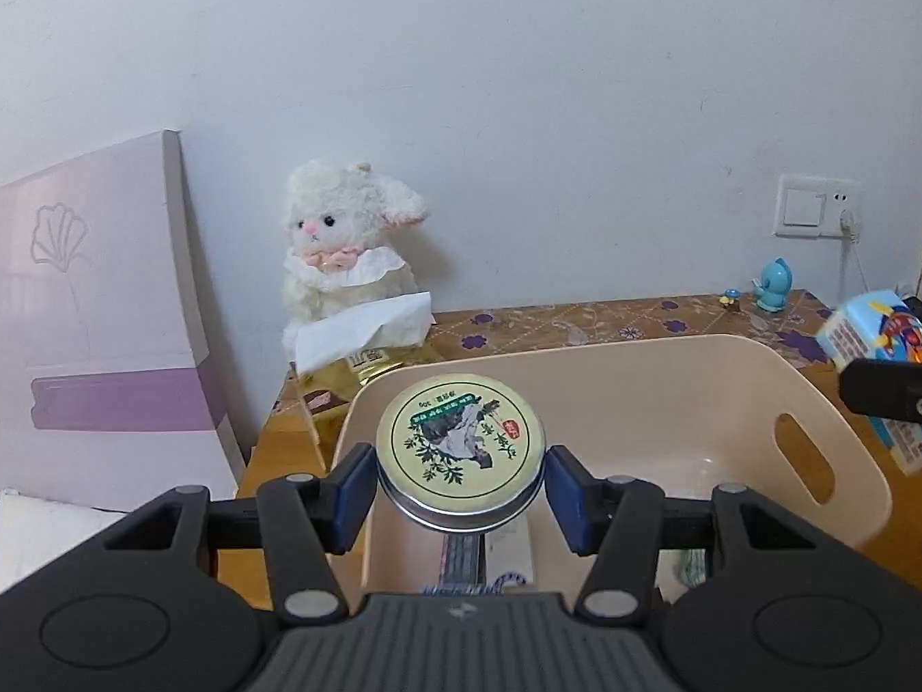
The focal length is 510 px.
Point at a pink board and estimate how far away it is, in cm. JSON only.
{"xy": [69, 379], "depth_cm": 58.1}
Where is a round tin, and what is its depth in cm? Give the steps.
Location: (459, 444)
Opposite edges: (377, 453), (543, 453)
Apparent size = 543 - 377 = 166 px
Real size ≈ 4.8 cm
Depth = focal length * real size / apparent size = 510 * 4.8 / 166 = 14.7 cm
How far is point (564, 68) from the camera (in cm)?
52.1
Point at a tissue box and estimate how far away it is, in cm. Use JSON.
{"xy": [877, 327], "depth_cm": 13.1}
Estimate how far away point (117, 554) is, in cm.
6.1
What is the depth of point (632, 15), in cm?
48.7
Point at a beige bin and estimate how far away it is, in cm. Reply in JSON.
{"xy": [675, 413], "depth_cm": 36.9}
